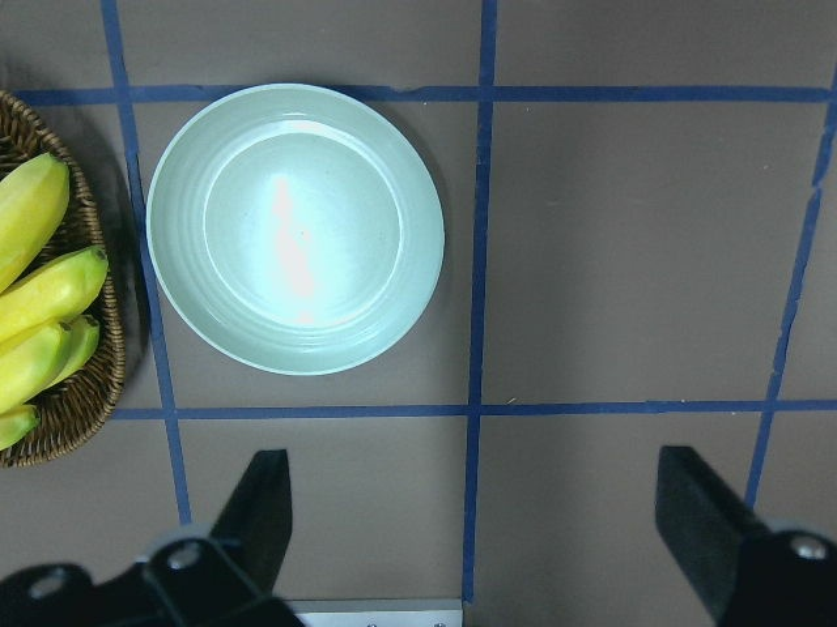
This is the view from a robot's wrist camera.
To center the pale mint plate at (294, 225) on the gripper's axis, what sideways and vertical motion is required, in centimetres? 11.1 to the left / 4.2 up
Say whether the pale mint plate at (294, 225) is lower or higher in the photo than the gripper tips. higher
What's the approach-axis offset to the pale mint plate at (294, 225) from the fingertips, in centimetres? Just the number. 27.7
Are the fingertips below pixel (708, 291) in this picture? yes
